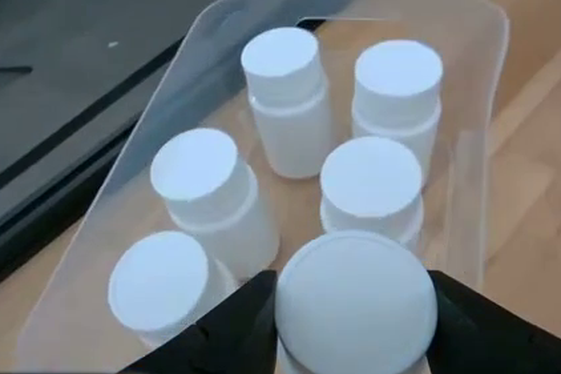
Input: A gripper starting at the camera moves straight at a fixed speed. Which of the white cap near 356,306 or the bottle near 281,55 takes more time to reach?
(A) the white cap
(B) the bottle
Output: (B)
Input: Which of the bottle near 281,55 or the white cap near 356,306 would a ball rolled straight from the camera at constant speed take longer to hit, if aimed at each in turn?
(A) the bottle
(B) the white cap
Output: (A)
